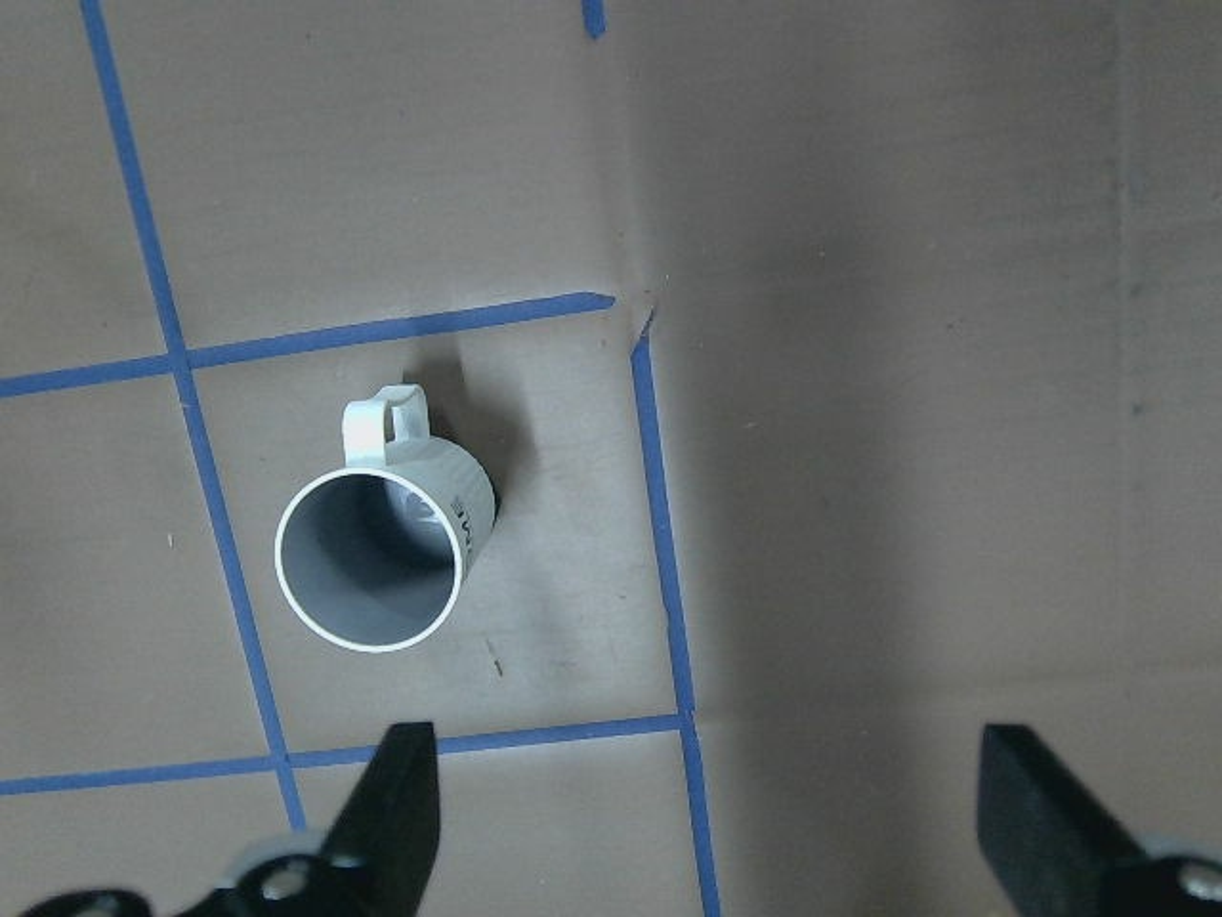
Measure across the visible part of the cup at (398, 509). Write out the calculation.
Real size ≈ 11.1 cm
Opposite edges: (323, 635), (440, 440)
Apparent size = √((440 - 323)² + (635 - 440)²) = 227 px
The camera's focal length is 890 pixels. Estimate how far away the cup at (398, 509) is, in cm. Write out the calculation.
Depth = focal length × real size / apparent size = 890 × 11.1 / 227 = 43.5 cm
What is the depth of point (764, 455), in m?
0.463
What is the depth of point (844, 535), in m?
0.472
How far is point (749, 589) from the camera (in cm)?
48.2
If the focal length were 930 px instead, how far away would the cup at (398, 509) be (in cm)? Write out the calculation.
Depth = focal length × real size / apparent size = 930 × 11.1 / 227 = 45.5 cm
